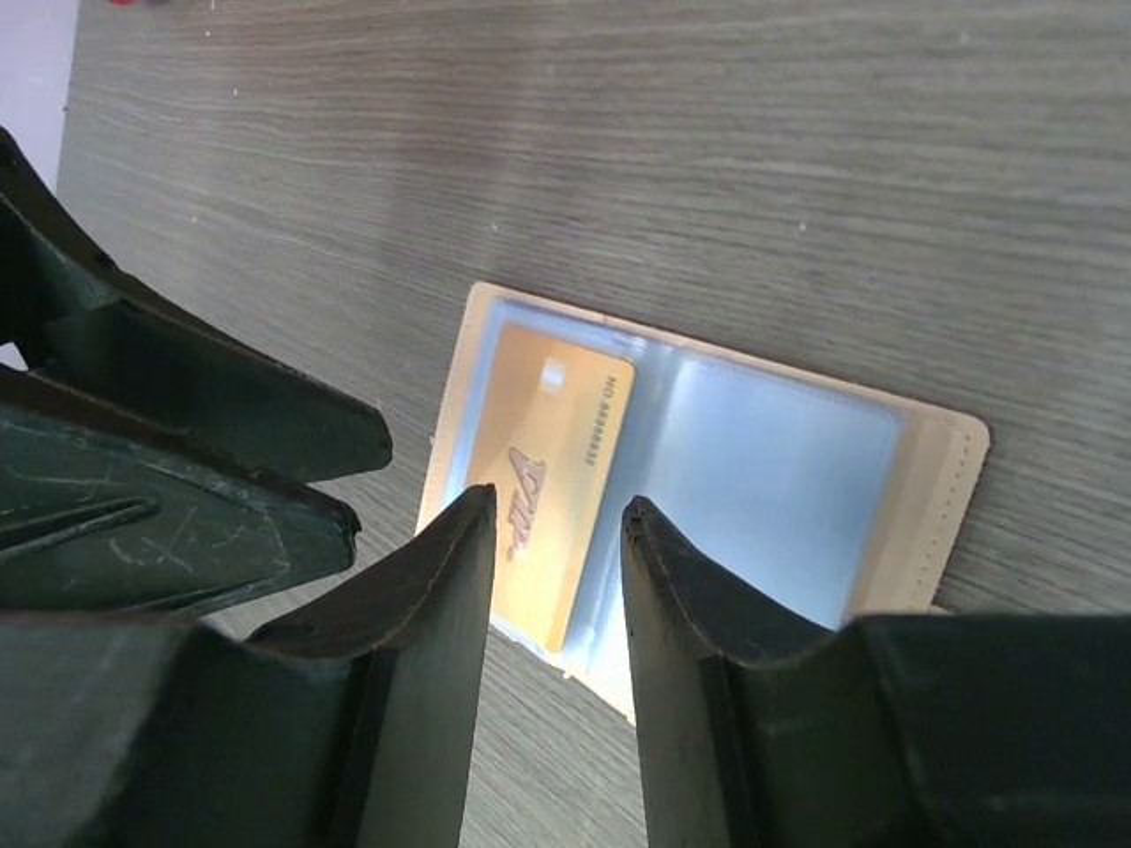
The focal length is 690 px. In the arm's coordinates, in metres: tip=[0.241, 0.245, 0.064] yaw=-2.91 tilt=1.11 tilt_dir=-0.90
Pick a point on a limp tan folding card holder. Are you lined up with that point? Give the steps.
Limp tan folding card holder: pixel (826, 486)
Spot straight below the gripper: (673, 501)
Gap right in the picture ≈ 0.042 m
Gap up in the picture ≈ 0.004 m
Picture right, in the arm's axes = (cos(yaw), sin(yaw)) = (cos(-2.91), sin(-2.91)) = (-0.973, -0.230)
Picture up, in the arm's axes = (-sin(yaw), cos(yaw)) = (0.230, -0.973)
Move = gap right × picture right + gap up × picture up = 0.042 × (-0.973, -0.230) + 0.004 × (0.230, -0.973) = (-0.040, -0.014) m
Goal = tip + move = (0.241, 0.245) + (-0.040, -0.014) = (0.201, 0.231) m
Length of the move = √((-0.040)² + (-0.014)²) = 0.042 m
Lined up (within 0.02 m)? 0.042 ≥ 0.02, so no
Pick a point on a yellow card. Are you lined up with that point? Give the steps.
Yellow card: pixel (555, 401)
Spot straight below the gripper: (673, 501)
Gap right in the picture ≈ -0.035 m
Gap up in the picture ≈ 0.029 m
Picture right, in the arm's axes = (cos(yaw), sin(yaw)) = (cos(-2.91), sin(-2.91)) = (-0.973, -0.230)
Picture up, in the arm's axes = (-sin(yaw), cos(yaw)) = (0.230, -0.973)
Move = gap right × picture right + gap up × picture up = -0.035 × (-0.973, -0.230) + 0.029 × (0.230, -0.973) = (0.041, -0.020) m
Goal = tip + move = (0.241, 0.245) + (0.041, -0.020) = (0.282, 0.225) m
Length of the move = √(0.041² + (-0.020)²) = 0.046 m
Lined up (within 0.02 m)? 0.046 ≥ 0.02, so no
